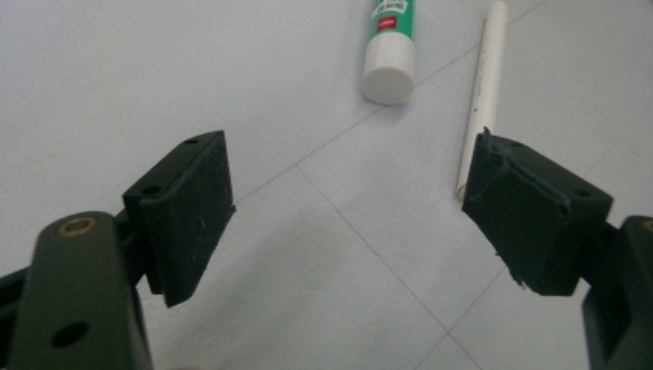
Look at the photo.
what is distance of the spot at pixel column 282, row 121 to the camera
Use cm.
about 16.4 cm
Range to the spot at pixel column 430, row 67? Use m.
about 0.192 m
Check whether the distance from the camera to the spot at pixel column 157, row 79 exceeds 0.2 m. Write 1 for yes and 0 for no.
0
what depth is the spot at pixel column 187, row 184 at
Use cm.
about 7.8 cm
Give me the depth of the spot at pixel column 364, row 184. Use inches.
about 5.9 in
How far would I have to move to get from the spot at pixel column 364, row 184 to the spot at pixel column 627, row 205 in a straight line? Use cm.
about 12.6 cm
